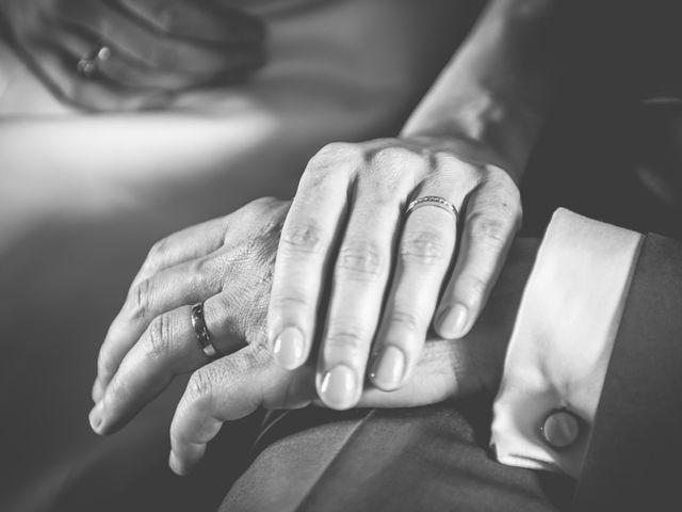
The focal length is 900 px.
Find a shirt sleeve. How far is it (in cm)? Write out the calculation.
Pixel: (562, 344)
Endpoints: (528, 467), (596, 222)
Size in the image = sqrt((596 - 528)^2 + (467 - 222)^2) = 254 px
Real size ≈ 9.3 cm
Distance from the camera = focal length * real size / size in the image = 900 * 9.3 / 254 = 33.0 cm
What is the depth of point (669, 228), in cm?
41.4
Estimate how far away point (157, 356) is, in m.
0.363
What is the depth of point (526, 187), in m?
0.484
